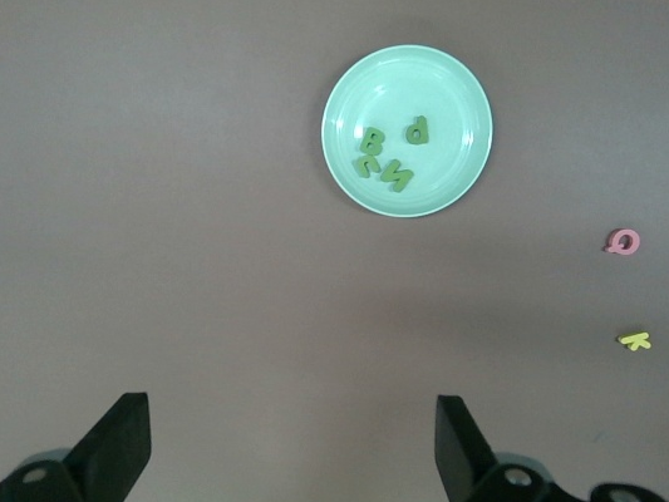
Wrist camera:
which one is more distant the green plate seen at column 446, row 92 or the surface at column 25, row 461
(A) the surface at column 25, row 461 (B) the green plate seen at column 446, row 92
(A) the surface at column 25, row 461
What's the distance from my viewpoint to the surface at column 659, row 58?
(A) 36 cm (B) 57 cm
(B) 57 cm
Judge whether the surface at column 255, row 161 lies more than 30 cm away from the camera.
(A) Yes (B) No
(A) Yes
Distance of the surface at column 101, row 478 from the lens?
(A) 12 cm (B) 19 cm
(A) 12 cm
